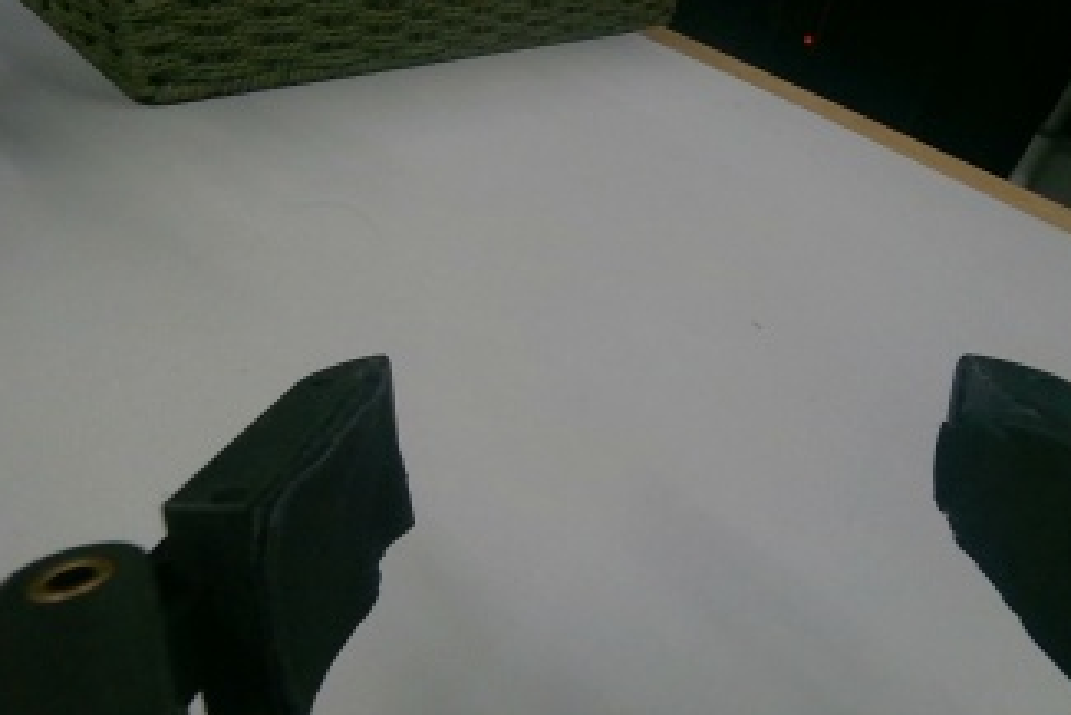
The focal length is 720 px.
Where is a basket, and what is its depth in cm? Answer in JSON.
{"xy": [196, 28], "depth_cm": 30.3}
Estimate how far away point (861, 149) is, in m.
0.422
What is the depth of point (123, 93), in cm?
31.1
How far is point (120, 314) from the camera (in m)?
0.210
